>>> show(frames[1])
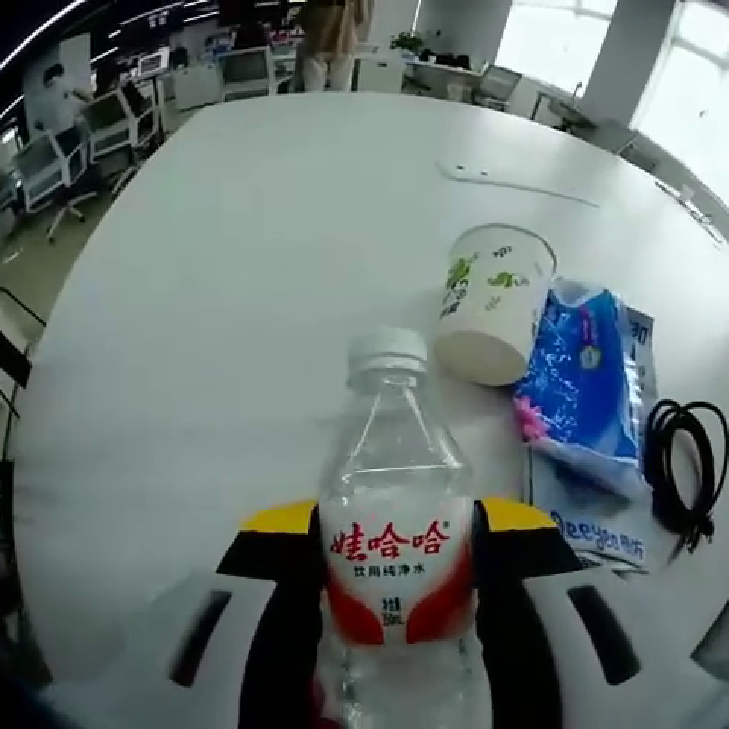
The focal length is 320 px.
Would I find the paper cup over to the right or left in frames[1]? right
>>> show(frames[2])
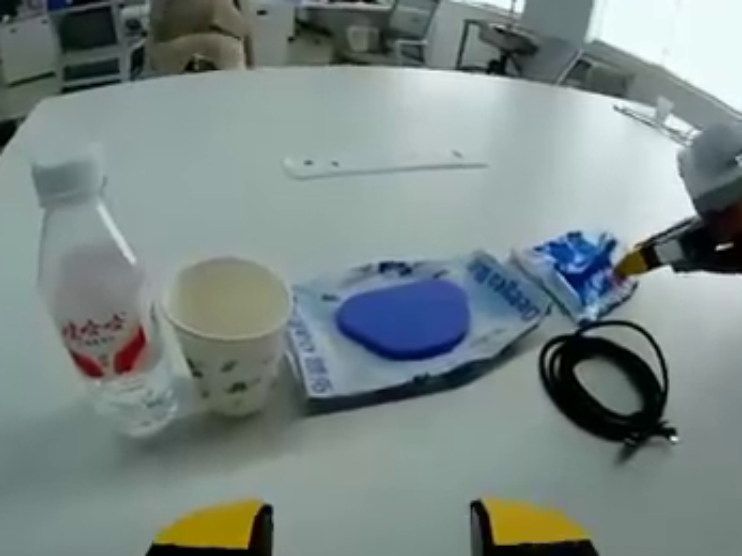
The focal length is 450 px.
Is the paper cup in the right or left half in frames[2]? left
